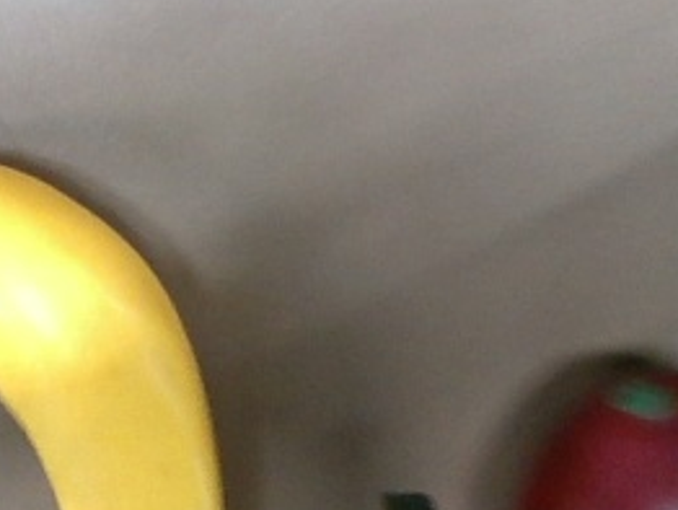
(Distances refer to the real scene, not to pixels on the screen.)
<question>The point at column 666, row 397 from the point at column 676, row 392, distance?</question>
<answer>0.3 centimetres</answer>
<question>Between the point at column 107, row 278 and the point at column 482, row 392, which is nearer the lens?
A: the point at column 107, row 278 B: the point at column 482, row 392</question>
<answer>A: the point at column 107, row 278</answer>
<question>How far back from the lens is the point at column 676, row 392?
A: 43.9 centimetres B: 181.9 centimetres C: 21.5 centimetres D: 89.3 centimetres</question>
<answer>C: 21.5 centimetres</answer>
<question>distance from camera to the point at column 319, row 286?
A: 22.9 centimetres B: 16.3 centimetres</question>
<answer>A: 22.9 centimetres</answer>
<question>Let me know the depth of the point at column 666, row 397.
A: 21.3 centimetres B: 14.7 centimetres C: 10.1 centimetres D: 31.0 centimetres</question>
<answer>A: 21.3 centimetres</answer>
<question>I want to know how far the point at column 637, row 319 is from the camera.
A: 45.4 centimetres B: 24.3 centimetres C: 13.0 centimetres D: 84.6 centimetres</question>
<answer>B: 24.3 centimetres</answer>
